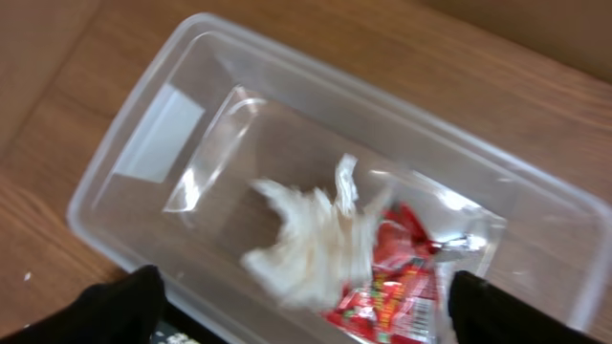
distance from the point at x=32, y=142 to the red wrapper at x=392, y=288, in m? Roughly is fine. Leave out the unit. -> 0.41
Tell me which of the point at x=182, y=164 and the red wrapper at x=392, y=288 sits nearer to the lens. -> red wrapper at x=392, y=288
Camera-to-point at x=192, y=191 range, in m? Roughly is fine. Leave out the unit. -> 0.31
How far back from the lens is the napkin at x=311, y=249, in m? Roughly is fine. Leave out the unit. -> 0.26
